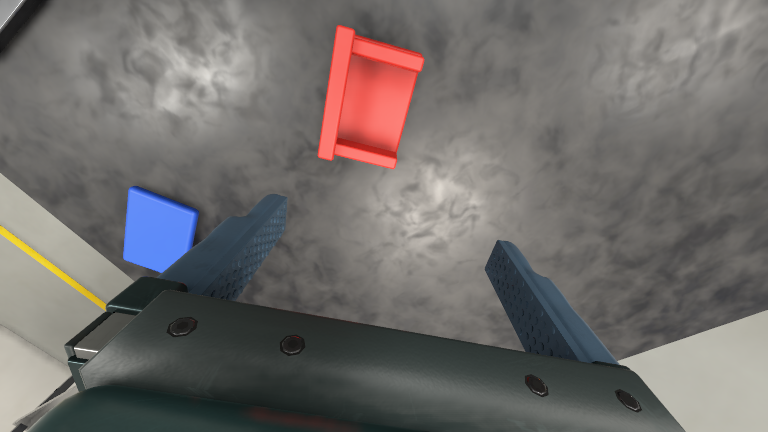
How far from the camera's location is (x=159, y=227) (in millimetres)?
401

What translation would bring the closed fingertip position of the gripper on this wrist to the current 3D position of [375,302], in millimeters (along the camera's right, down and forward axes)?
(-18, 132, 317)

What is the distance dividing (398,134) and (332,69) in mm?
104

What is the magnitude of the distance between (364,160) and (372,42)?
124 millimetres

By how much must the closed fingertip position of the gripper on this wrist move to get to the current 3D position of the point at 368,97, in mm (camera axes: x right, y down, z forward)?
(-22, -146, 176)

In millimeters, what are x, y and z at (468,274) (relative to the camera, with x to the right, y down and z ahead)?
(131, 91, 442)

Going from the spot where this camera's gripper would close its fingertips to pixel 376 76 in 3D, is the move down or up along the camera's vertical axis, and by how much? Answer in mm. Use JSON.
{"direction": "up", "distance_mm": 166}

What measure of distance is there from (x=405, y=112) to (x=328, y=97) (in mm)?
93

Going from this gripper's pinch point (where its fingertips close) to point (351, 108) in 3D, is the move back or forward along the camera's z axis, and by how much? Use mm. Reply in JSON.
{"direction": "forward", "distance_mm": 182}

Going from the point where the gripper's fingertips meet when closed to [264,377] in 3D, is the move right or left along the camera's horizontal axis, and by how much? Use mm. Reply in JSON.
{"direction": "left", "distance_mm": 24}

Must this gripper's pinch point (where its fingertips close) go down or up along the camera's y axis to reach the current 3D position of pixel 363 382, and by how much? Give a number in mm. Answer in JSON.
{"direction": "down", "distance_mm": 20}

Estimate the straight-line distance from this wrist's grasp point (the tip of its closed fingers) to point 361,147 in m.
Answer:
0.20

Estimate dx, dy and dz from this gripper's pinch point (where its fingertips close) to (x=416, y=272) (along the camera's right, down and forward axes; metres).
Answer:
(0.046, 0.078, 0.290)

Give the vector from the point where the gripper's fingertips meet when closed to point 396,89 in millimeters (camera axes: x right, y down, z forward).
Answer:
(10, -154, 172)

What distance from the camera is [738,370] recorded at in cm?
73.9

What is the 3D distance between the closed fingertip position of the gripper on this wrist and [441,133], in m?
0.24

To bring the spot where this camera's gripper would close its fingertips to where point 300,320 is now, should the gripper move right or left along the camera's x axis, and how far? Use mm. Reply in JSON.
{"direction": "left", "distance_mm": 22}

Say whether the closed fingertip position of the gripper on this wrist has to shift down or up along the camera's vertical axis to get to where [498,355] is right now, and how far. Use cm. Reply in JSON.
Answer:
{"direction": "down", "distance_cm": 2.1}

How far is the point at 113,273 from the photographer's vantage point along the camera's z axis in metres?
1.52

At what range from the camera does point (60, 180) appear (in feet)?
1.28
